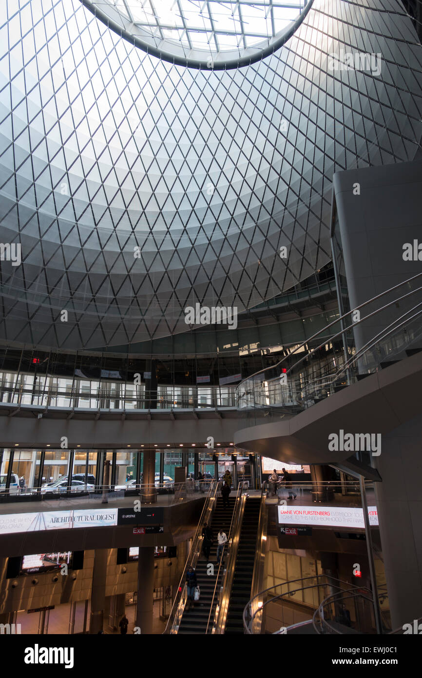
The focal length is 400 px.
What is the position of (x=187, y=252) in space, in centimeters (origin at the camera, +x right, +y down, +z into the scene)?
(-247, -899, 4147)

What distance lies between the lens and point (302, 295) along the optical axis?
37.7m

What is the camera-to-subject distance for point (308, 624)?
13594mm

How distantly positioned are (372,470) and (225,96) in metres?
38.5

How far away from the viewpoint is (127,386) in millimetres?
36469

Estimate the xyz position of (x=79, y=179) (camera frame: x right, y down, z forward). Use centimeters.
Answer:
(-1226, -1490, 3706)

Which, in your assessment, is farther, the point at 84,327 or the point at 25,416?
the point at 84,327

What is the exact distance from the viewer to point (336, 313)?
36.1 metres

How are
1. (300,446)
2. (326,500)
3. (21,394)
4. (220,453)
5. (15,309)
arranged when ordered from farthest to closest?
(220,453) > (15,309) > (21,394) > (326,500) > (300,446)

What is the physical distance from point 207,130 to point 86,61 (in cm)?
1217

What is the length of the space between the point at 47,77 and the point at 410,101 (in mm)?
27230

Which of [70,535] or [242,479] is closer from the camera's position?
[70,535]

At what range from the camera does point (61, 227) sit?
37469 millimetres

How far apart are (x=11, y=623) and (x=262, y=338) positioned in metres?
30.7

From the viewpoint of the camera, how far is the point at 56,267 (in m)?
37.8

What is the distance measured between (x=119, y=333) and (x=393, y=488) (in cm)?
3313

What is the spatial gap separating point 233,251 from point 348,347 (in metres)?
30.8

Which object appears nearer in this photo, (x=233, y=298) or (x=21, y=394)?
(x=21, y=394)

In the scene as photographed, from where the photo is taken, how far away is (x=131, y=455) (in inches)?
2174

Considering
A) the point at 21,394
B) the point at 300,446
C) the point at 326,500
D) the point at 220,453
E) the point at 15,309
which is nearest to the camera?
the point at 300,446

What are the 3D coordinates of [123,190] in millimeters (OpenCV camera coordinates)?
(-8670, -14659, 39344)

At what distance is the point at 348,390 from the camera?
9.45 m

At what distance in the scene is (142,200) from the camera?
40.3 metres
